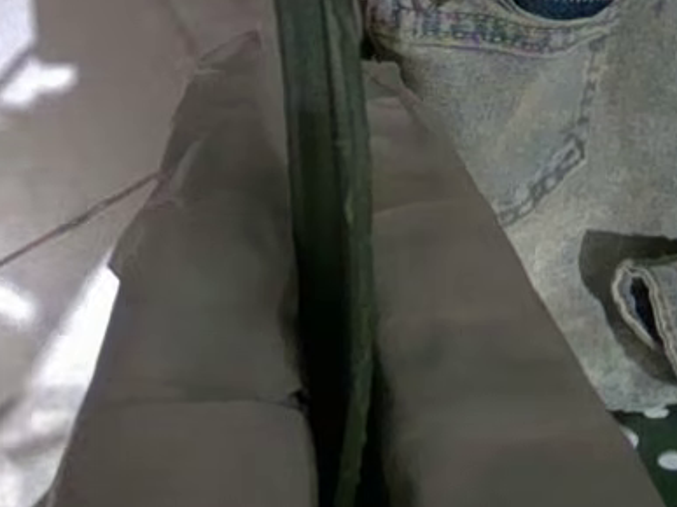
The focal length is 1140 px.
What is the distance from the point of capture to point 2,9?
0.60 meters

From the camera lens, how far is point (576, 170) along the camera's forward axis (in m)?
0.34

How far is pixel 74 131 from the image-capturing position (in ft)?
1.96

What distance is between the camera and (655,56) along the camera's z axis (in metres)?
0.34

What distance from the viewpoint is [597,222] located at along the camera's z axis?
1.133 ft

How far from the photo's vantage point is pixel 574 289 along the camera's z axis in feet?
1.12
